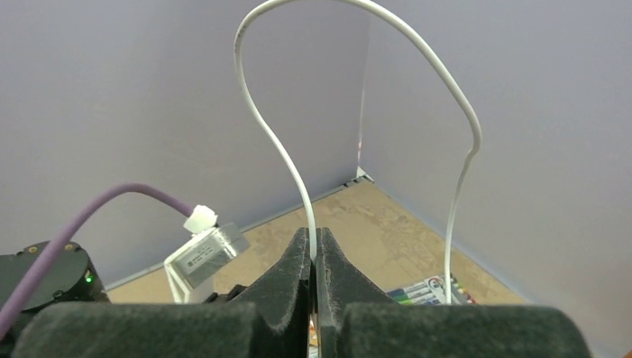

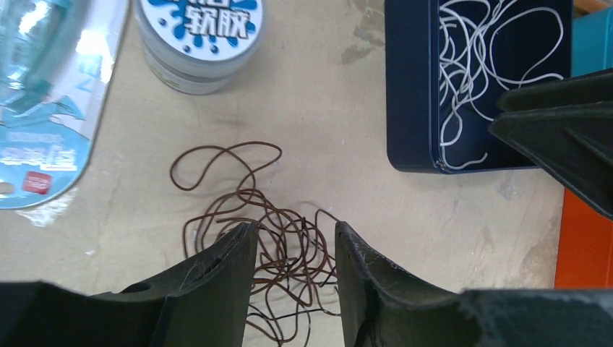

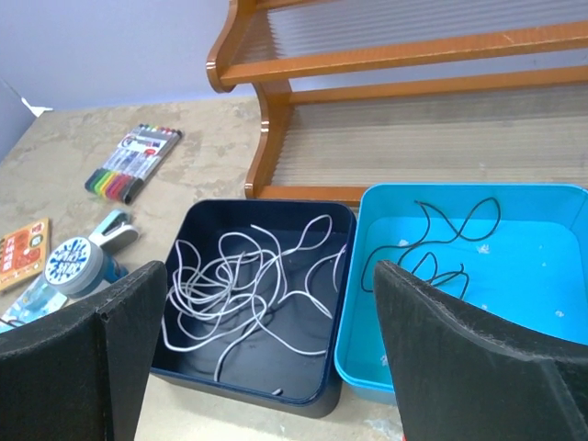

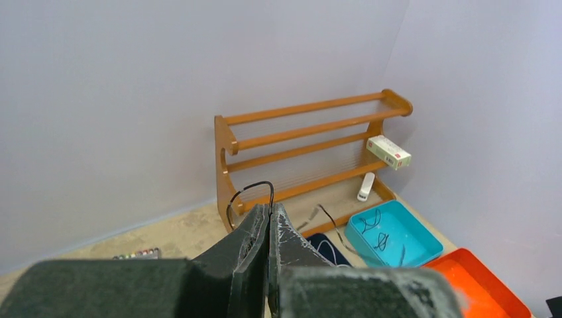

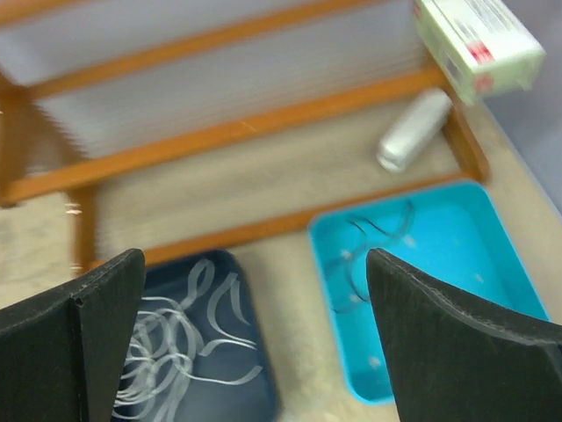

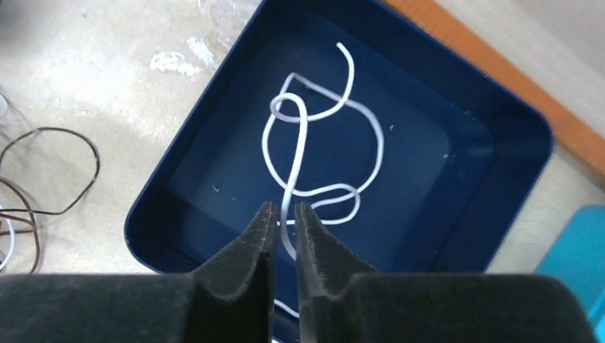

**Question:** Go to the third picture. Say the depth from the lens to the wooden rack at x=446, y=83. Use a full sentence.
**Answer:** The depth at the wooden rack at x=446, y=83 is 19.1 inches.

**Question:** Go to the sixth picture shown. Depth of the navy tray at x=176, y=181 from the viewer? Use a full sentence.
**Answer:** The distance between the lens and the navy tray at x=176, y=181 is 9.6 inches.

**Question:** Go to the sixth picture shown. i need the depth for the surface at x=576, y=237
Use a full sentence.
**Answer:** The camera sees the surface at x=576, y=237 at a depth of 10.5 inches.

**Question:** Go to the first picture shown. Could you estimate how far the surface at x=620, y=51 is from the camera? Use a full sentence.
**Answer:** By my estimate, the surface at x=620, y=51 is 17.2 inches from the camera.

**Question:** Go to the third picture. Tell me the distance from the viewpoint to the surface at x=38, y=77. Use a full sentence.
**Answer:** Measured from the camera, the surface at x=38, y=77 is 28.8 inches away.

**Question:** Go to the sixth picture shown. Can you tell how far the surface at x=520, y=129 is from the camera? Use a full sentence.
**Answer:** The distance from the camera to the surface at x=520, y=129 comes out to 9.3 inches.

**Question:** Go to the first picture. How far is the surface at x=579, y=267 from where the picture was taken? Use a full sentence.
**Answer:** The picture puts the surface at x=579, y=267 at a depth of 22.0 inches.

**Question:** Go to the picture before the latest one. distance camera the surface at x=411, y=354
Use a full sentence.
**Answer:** Relative to the camera, the surface at x=411, y=354 sits at a depth of 4.3 inches.

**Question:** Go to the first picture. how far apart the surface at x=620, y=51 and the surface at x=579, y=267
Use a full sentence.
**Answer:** The Euclidean distance from the surface at x=620, y=51 to the surface at x=579, y=267 measures 11.8 inches.

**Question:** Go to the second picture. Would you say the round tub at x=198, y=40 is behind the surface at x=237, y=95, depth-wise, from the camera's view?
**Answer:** No.

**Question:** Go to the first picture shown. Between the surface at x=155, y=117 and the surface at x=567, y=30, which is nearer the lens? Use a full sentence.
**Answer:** Between the surface at x=567, y=30 and the surface at x=155, y=117, the one that comes first in depth is the surface at x=567, y=30.

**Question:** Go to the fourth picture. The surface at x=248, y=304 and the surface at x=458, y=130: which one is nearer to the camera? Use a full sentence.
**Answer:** Looking at the surface at x=248, y=304 and the surface at x=458, y=130, the camera sits closer to the surface at x=248, y=304.

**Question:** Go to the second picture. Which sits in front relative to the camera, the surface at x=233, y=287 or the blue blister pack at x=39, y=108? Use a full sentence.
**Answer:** Between the surface at x=233, y=287 and the blue blister pack at x=39, y=108, the lens is nearest to the surface at x=233, y=287.

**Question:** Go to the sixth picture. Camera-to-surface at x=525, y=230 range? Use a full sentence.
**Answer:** The distance between the lens and the surface at x=525, y=230 is 10.9 inches.

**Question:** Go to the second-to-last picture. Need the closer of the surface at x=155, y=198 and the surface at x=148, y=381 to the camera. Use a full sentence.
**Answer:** Of the surface at x=155, y=198 and the surface at x=148, y=381, the lower depth value goes to the surface at x=148, y=381.

